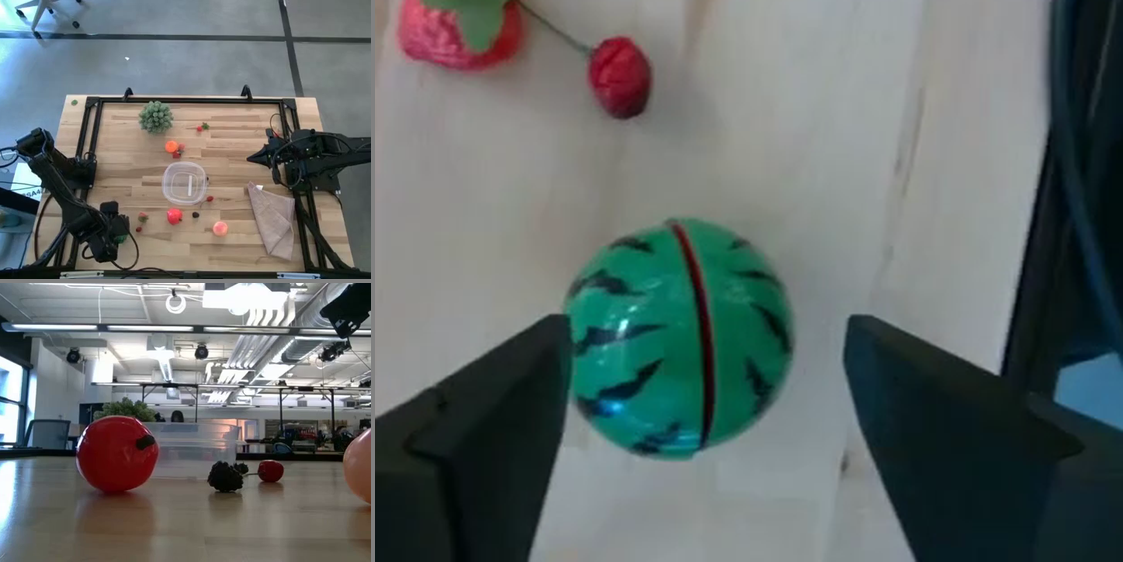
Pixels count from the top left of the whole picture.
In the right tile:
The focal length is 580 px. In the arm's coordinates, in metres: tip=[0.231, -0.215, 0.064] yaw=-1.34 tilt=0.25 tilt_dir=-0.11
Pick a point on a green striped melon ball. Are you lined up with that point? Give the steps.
Green striped melon ball: pixel (677, 337)
Spot straight below the gripper: (706, 319)
Offset right in the image ~ -0.007 m
Offset up in the image ~ -0.003 m
Image right, in the arm's axes = (cos(yaw), sin(yaw)) = (cos(-1.34), sin(-1.34)) = (0.229, -0.973)
Image up, in the arm's axes = (-sin(yaw), cos(yaw)) = (0.973, 0.229)
Move = offset right * image right + offset up * image up = -0.007 * (0.229, -0.973) + (-0.003) * (0.973, 0.229) = (-0.005, 0.006) m
New position = tip + move = (0.231, -0.215) + (-0.005, 0.006) = (0.226, -0.209) m
Distance to move = sqrt((-0.005)**2 + 0.006**2) = 0.008 m
Lined up (within 0.02 m)? 0.008 < 0.02, so yes
